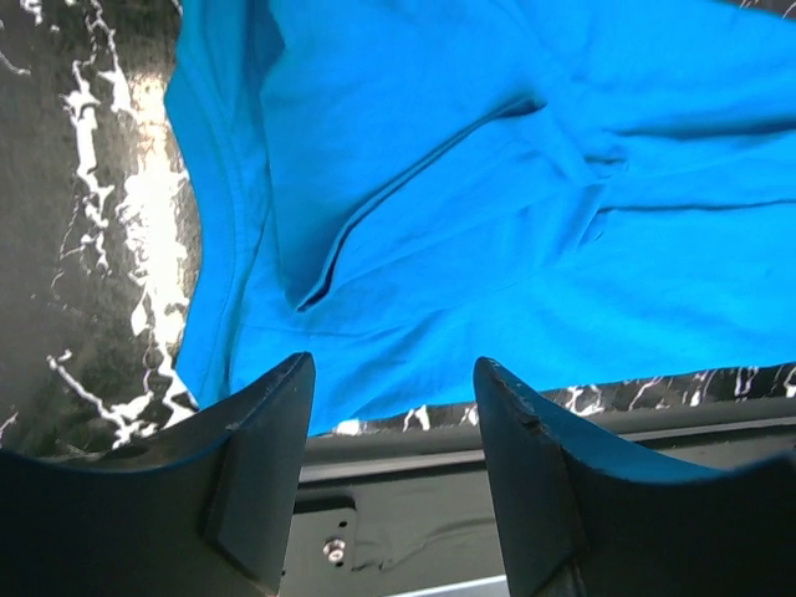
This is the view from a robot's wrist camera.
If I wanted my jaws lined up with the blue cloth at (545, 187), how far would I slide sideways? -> right: 78 mm
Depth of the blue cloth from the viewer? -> 256 mm
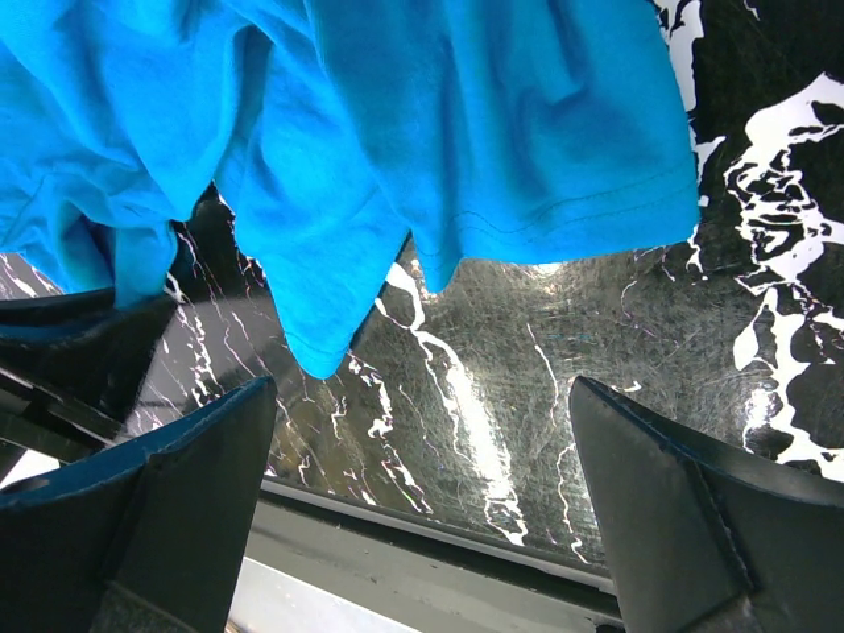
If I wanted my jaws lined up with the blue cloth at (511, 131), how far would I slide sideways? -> right: 24 mm
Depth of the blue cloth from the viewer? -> 138 mm
